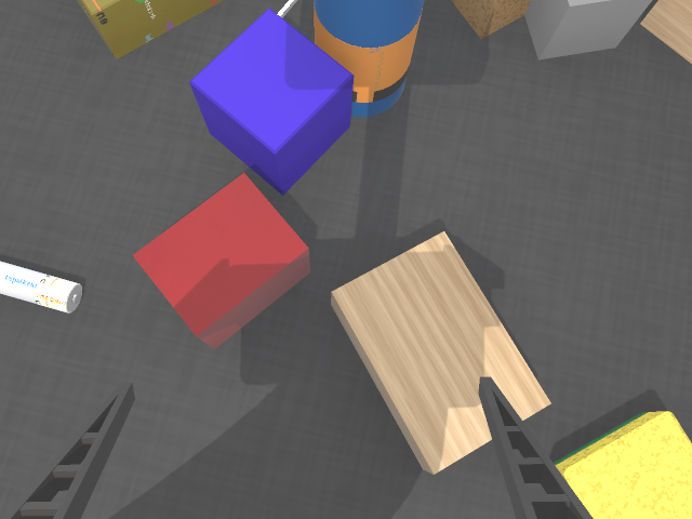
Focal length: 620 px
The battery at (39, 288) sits 27.9 centimetres from the camera.
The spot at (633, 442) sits 25.9 centimetres from the camera.
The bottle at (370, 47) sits 26.2 centimetres from the camera.
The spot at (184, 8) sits 32.3 centimetres from the camera.
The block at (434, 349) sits 26.2 centimetres from the camera.
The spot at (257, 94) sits 26.6 centimetres from the camera.
